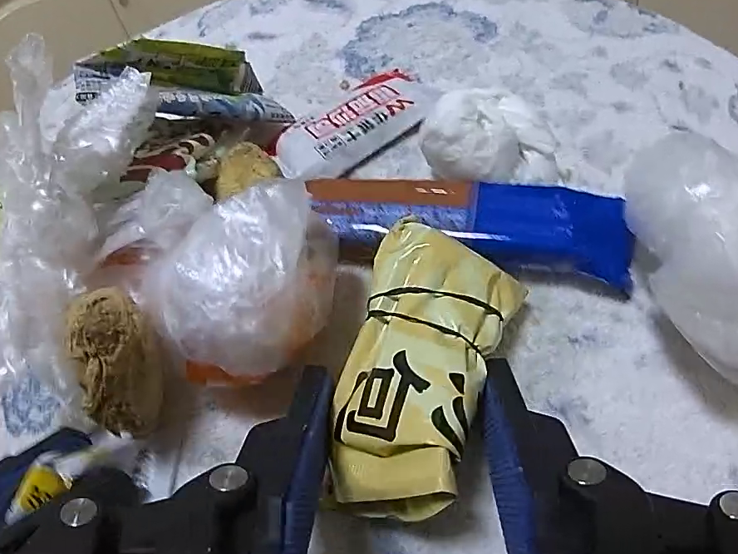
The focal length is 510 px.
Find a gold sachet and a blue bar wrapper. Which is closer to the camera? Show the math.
Gold sachet: pixel (442, 305), depth ~ 11.8 cm
Blue bar wrapper: pixel (562, 230), depth ~ 14.0 cm
Compare the depths: 11.8 < 14.0
Closer to the camera: gold sachet
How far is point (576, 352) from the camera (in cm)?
13.2
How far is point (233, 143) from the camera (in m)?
0.171
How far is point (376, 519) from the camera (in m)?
0.114
